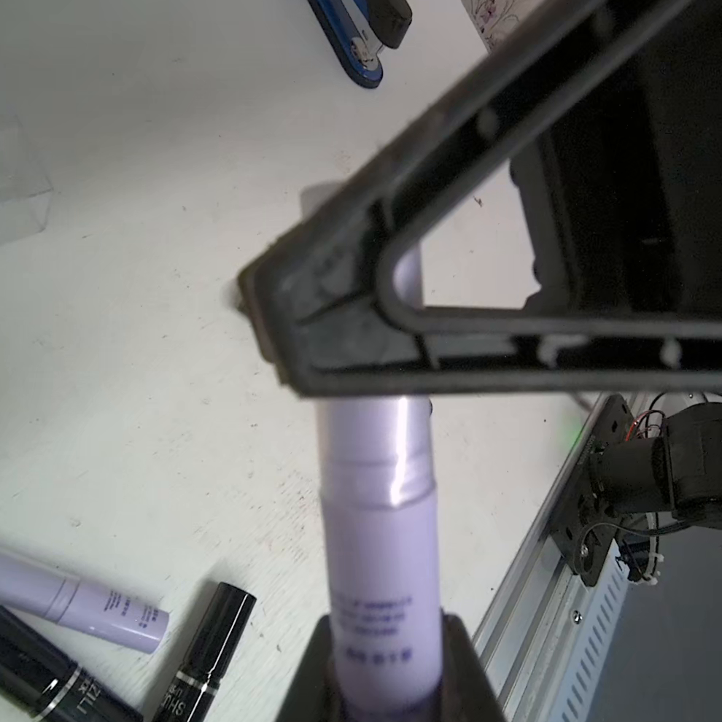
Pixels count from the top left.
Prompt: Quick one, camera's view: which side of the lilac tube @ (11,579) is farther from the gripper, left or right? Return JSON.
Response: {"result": "left"}

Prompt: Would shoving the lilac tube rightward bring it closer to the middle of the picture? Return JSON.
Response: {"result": "yes"}

